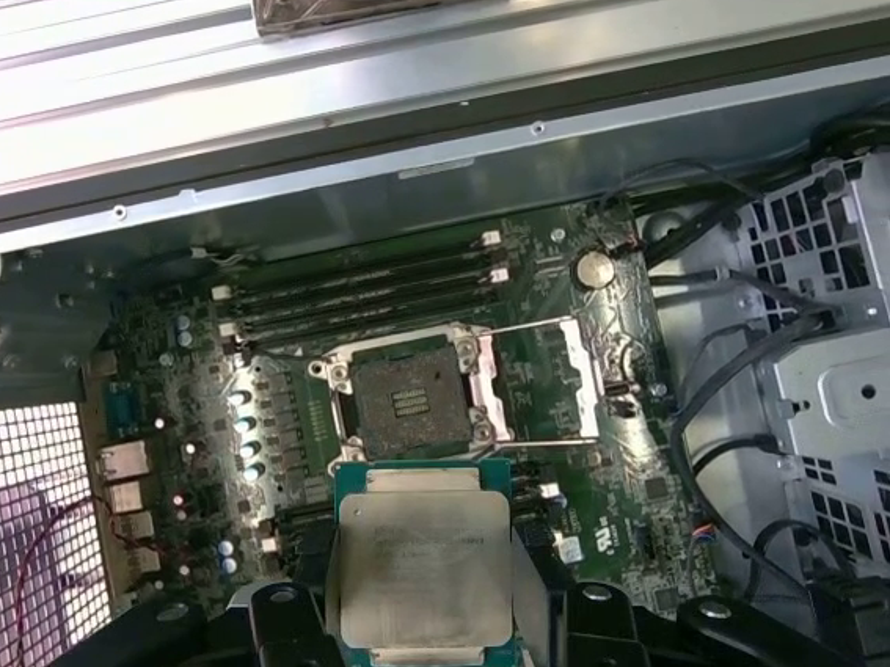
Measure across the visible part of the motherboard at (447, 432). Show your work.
Actual size ≈ 30.1 cm
Endpoints: (103, 477), (673, 403)
Size in the image = √((673 − 103)² + (477 − 403)²) = 575 px
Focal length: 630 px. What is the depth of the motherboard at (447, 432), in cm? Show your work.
Depth = focal length × actual size / size in the image = 630 × 30.1 / 575 = 33.0 cm
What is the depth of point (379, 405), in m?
0.338
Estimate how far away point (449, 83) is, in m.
0.380
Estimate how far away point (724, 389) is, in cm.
35.2
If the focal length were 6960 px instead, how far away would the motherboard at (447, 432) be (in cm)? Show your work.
Depth = focal length × actual size / size in the image = 6960 × 30.1 / 575 = 364.3 cm
